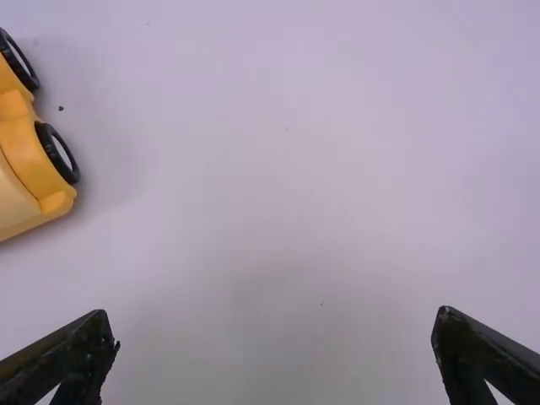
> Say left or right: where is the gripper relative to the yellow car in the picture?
right
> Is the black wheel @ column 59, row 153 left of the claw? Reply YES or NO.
YES
